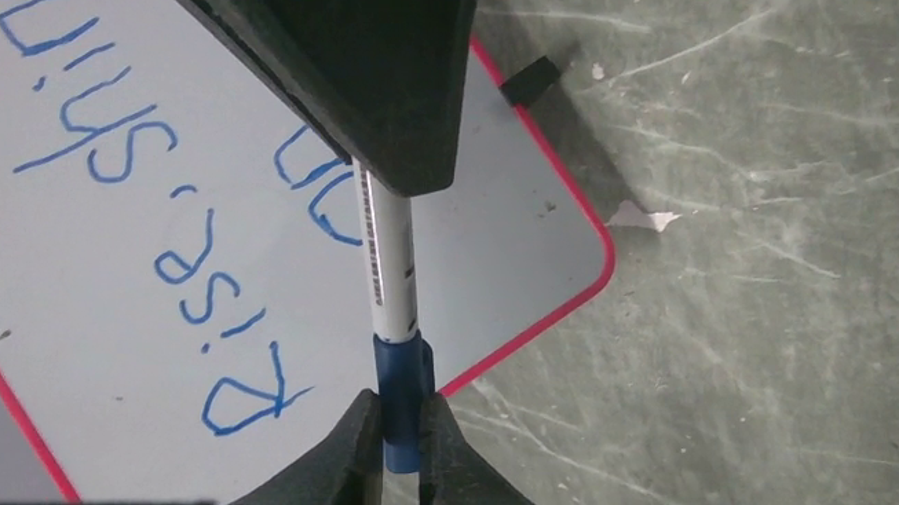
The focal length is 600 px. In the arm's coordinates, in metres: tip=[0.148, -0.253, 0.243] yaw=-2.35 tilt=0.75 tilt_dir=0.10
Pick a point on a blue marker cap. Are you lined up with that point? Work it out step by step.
Blue marker cap: at (402, 358)
Going straight down, the gripper lands at: (674, 209)
Offset right in the picture ≈ 0.007 m, ignoring height (the point only appears left of the landing spot because of the viewpoint)
Offset up in the picture ≈ 0.017 m, ignoring height (the point only appears below the landing spot because of the viewpoint)
Picture right, in the arm's axes = (cos(yaw), sin(yaw)) = (cos(-2.35), sin(-2.35)) = (-0.703, -0.711)
Picture up, in the arm's axes = (-sin(yaw), cos(yaw)) = (0.711, -0.703)
Move = offset right × picture right + offset up × picture up = 0.007 × (-0.703, -0.711) + 0.017 × (0.711, -0.703) = (0.007, -0.017) m
Goal = tip + move = (0.148, -0.253) + (0.007, -0.017) = (0.155, -0.270) m
Length of the move = √(0.007² + (-0.017)²) = 0.018 m
Lined up (within 0.02 m)? 0.018 < 0.02, so yes
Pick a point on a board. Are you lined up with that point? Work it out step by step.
Board: at (114, 200)
Going straight down, the gripper lands at: (674, 209)
Offset right in the picture ≈ -0.217 m
Offset up in the picture ≈ 0.011 m
Picture right, in the arm's axes = (cos(yaw), sin(yaw)) = (cos(-2.35), sin(-2.35)) = (-0.703, -0.711)
Picture up, in the arm's axes = (-sin(yaw), cos(yaw)) = (0.711, -0.703)
Move = offset right × picture right + offset up × picture up = -0.217 × (-0.703, -0.711) + 0.011 × (0.711, -0.703) = (0.160, 0.147) m
Goal = tip + move = (0.148, -0.253) + (0.160, 0.147) = (0.308, -0.106) m
Length of the move = √(0.160² + 0.147²) = 0.217 m
Lined up (within 0.02 m)? 0.217 ≥ 0.02, so no
